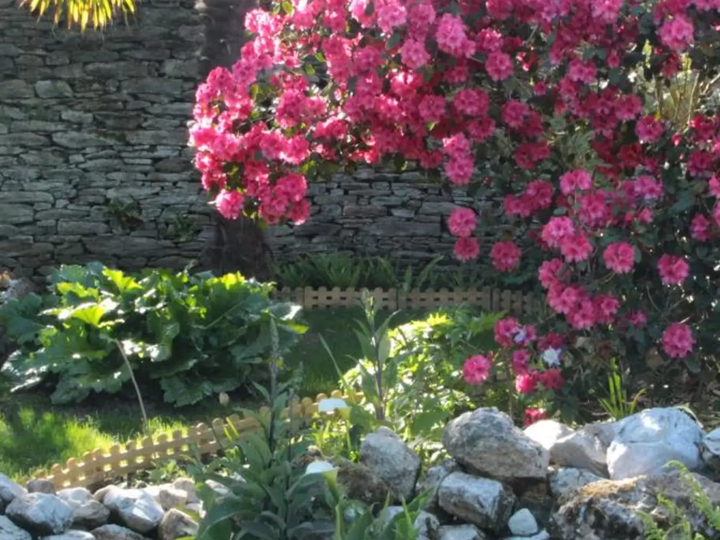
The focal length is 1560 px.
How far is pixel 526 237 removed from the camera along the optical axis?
568 centimetres

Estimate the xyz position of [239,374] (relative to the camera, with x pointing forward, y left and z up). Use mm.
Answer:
(6654, 517, -450)

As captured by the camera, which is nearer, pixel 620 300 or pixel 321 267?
pixel 620 300

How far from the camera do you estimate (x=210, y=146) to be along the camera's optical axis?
583 cm

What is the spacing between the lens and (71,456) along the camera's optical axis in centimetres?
581

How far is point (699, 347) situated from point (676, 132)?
74cm

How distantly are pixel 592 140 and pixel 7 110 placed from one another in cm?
643

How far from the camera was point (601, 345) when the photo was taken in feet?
17.7

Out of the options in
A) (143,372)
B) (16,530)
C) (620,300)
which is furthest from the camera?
(143,372)

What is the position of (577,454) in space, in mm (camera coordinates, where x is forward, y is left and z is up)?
(4525, -636, -540)

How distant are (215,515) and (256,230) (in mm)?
5209

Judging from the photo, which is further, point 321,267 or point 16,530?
point 321,267

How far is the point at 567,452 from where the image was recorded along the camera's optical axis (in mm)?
4537

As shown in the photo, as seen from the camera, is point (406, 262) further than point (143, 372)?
Yes

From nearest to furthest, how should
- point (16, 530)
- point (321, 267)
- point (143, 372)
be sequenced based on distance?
1. point (16, 530)
2. point (143, 372)
3. point (321, 267)

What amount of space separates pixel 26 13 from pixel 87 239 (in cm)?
163

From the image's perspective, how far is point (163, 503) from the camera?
180 inches

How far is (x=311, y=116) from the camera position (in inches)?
224

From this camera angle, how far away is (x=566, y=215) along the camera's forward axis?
534cm

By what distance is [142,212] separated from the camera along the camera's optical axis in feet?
35.9

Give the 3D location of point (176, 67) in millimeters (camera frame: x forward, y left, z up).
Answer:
(10903, 1275, 1409)

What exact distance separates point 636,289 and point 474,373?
63cm

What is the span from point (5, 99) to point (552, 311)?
6520 mm
